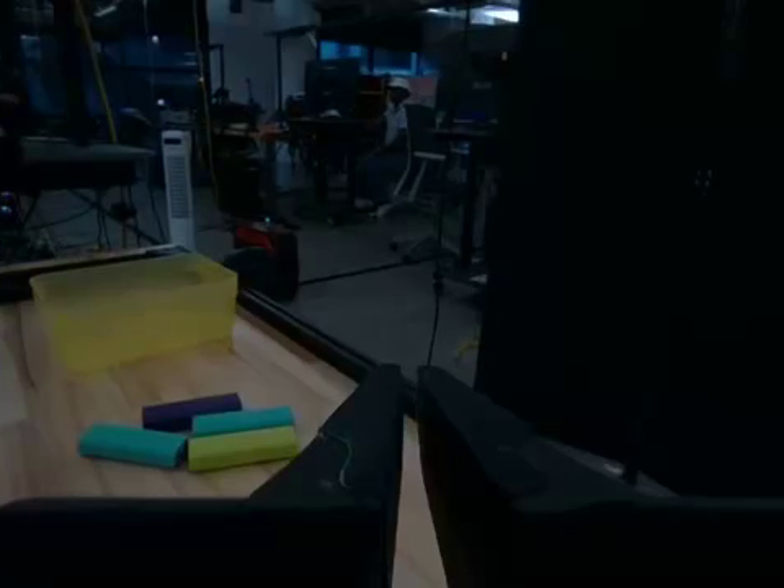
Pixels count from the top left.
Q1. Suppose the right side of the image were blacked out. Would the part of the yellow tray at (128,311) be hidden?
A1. no

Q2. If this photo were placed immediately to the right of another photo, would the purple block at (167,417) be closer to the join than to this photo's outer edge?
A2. yes

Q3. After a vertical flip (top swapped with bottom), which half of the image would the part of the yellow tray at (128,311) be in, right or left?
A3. left

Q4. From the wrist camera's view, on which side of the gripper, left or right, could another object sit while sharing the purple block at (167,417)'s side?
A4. left

